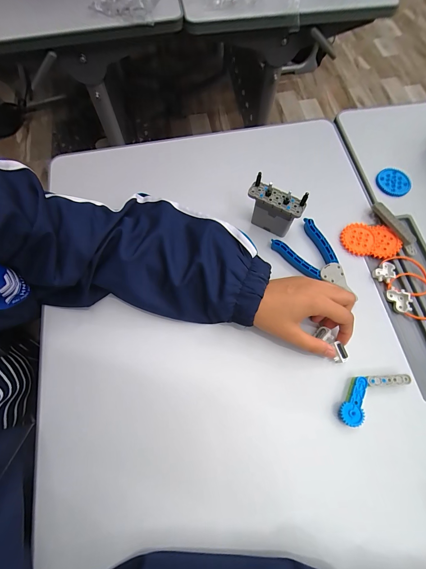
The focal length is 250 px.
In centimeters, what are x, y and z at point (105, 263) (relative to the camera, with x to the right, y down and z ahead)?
(-12.3, -2.2, 29.2)

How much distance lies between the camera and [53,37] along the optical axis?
0.636 m

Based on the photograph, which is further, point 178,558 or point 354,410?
point 354,410

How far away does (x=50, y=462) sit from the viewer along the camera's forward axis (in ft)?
0.858

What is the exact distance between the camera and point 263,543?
0.242 meters

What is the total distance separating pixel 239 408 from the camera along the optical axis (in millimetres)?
292

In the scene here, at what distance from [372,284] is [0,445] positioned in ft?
1.502

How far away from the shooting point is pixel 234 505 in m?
0.257

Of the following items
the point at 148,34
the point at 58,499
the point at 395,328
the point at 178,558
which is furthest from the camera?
the point at 148,34

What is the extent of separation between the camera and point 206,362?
12.05 inches

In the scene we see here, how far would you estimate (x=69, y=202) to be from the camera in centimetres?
30.9

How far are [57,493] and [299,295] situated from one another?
1.095 ft

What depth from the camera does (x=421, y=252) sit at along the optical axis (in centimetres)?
36.7

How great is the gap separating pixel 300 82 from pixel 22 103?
144.5 cm

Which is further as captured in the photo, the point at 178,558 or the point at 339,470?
the point at 339,470

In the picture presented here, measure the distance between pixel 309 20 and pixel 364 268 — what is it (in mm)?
616

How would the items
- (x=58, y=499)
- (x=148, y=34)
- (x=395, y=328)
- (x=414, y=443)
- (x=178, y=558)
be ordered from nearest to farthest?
(x=178, y=558)
(x=58, y=499)
(x=414, y=443)
(x=395, y=328)
(x=148, y=34)

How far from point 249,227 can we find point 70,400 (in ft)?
1.080

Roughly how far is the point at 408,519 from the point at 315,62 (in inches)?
73.13

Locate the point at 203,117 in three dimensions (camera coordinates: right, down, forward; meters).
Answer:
(-0.049, -0.877, 1.405)

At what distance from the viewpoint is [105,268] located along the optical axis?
292mm

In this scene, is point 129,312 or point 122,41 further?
point 122,41

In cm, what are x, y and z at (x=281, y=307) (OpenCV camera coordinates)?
(7.6, 2.6, 28.4)
